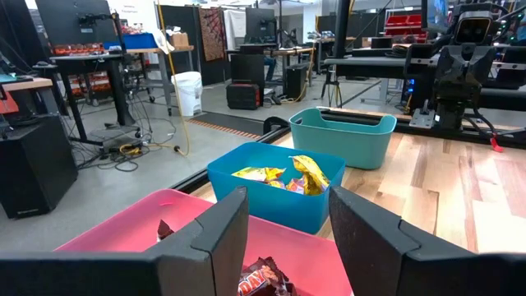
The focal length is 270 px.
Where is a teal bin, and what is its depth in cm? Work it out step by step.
Position in the image: (357, 142)
Edge pixels: (293, 134), (388, 143)
Size in pixels = sqrt((388 - 293)^2 + (143 - 134)^2) = 95 px
Actual size ≈ 17.8 cm
Depth = focal length * actual size / size in pixels = 270 * 17.8 / 95 = 50.6 cm
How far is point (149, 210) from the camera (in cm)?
33.1
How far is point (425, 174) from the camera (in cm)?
48.4
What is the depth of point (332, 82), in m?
1.213
